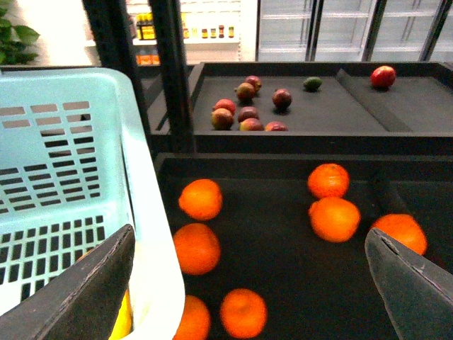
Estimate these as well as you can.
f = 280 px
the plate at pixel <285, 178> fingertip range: can't see any plate
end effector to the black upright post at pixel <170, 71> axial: 34.2 cm
